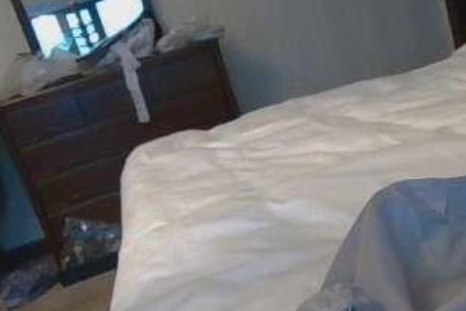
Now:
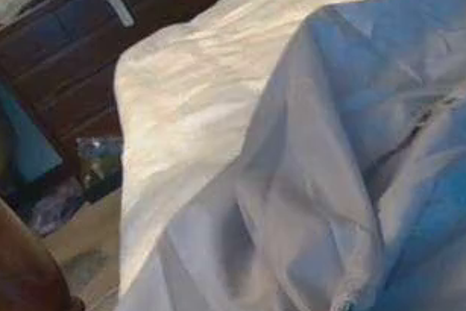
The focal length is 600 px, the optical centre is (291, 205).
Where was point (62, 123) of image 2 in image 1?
[56, 200]
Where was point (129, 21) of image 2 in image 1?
[146, 118]
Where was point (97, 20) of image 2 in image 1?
[116, 110]
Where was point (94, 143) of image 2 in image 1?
[83, 226]
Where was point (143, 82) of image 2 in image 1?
[154, 180]
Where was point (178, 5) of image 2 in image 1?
[198, 112]
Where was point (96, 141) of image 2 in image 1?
[84, 225]
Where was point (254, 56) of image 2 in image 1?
[276, 178]
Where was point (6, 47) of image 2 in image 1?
[21, 118]
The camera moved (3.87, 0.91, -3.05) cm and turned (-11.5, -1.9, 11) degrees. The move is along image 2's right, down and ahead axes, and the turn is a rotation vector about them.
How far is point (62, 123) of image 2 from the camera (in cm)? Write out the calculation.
Same point in image 1: (56, 200)
Lens distortion: small
Without the rotation = (56, 200) rotated by (11.5, 1.9, -11) degrees = (67, 123)
Shift in x = 67 − 62 = 5 px, too small to triangulate
Estimated depth ≈ 307.9 cm
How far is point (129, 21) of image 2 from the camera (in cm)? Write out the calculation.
Same point in image 1: (146, 118)
Lens distortion: small
Without the rotation = (146, 118) rotated by (11.5, 1.9, -11) degrees = (134, 21)
Shift in x = 134 − 129 = 5 px, too small to triangulate
Estimated depth ≈ 296.7 cm
